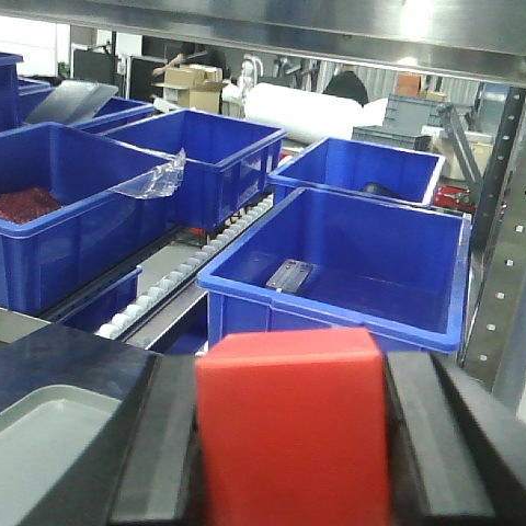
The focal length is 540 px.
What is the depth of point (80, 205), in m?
0.91
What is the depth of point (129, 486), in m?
0.07
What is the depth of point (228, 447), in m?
0.09
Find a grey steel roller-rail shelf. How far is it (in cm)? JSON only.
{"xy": [504, 219], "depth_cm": 74.2}
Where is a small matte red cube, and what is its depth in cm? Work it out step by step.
Pixel: (292, 407)
Edge pixels: (199, 431), (387, 425)
Size in pixels = sqrt((387 - 199)^2 + (431 - 425)^2) = 188 px
Physical size ≈ 3.0 cm
Distance from the camera = focal length * physical size / size in pixels = 540 * 3.0 / 188 = 8.6 cm
